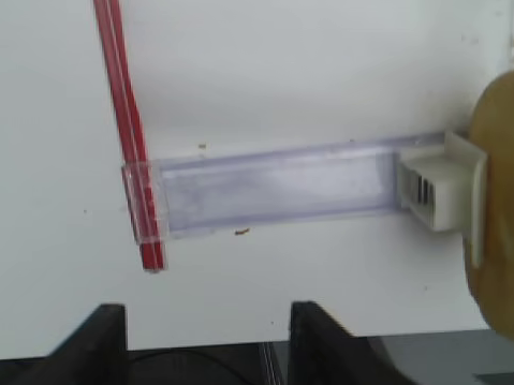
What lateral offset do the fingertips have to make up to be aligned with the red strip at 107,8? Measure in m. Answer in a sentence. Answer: Lining my fingers up with the red strip at 107,8 takes a sideways move of 0.040 metres to the left.
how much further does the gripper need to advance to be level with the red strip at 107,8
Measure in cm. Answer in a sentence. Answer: Depth-wise, along the approach, the red strip at 107,8 lies in front of the fingers by 13.1 centimetres.
